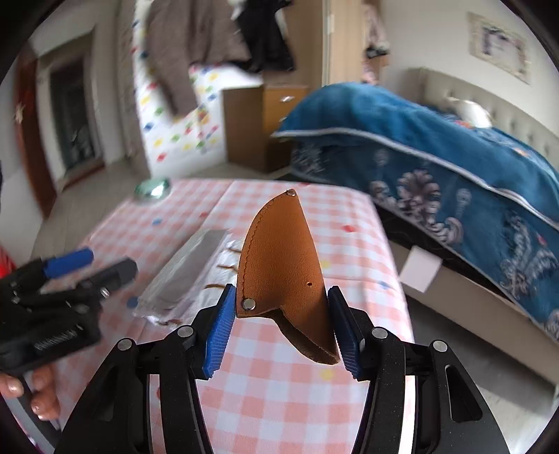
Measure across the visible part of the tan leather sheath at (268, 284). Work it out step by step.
Actual span ≈ 4.6 cm
Endpoints: (237, 291), (322, 274)
Span in pixels = √((322 - 237)² + (291 - 274)²) = 87 px
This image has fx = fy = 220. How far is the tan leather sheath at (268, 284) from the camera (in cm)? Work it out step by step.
Distance from the camera = focal length × actual span / span in pixels = 220 × 4.6 / 87 = 11.6 cm
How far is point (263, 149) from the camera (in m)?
1.27
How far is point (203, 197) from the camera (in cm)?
32.0
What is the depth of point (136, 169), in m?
1.52
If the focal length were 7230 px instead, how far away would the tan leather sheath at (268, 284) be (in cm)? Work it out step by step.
Distance from the camera = focal length × actual span / span in pixels = 7230 × 4.6 / 87 = 382.3 cm
